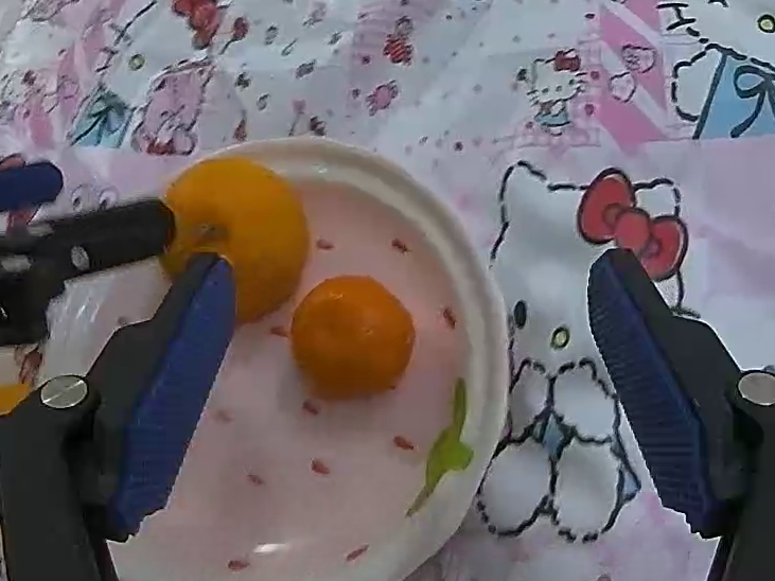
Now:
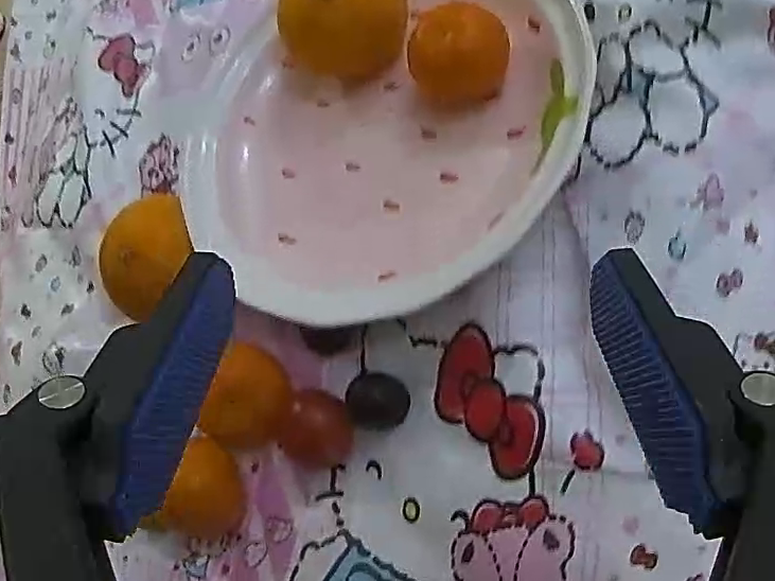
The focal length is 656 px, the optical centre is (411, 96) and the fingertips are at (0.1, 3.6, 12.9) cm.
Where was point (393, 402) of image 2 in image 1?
out of view
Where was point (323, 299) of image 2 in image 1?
[164, 571]
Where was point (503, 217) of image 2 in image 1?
[366, 554]
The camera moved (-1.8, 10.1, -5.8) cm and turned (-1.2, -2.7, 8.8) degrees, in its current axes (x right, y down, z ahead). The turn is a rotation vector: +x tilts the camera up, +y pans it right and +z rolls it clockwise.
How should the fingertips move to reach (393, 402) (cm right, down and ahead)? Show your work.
Same point in image 1: out of view, so can't triangulate
Estimated depth ≈ 22.5 cm
Right of the camera ≈ -0.7 cm
Down from the camera ≈ 11.4 cm
From the fingertips = (right, down, depth) − fingertips = (-0.7, 11.4, 22.5) − (0.1, 3.6, 12.9) = (-0.8, 7.8, 9.6) cm
Is that point where the fingertips would close? no
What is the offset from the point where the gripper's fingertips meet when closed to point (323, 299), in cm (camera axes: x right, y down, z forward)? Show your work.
Same point in image 1: (164, 571)
Lens distortion: too large to triangulate
Estimated depth ≈ 23.7 cm
Right of the camera ≈ -3.3 cm
Down from the camera ≈ 7.7 cm
From the fingertips = (right, down, depth) − fingertips = (-3.3, 7.7, 23.7) − (0.1, 3.6, 12.9) = (-3.4, 4.1, 10.8) cm
Is that point where the fingertips would close? no
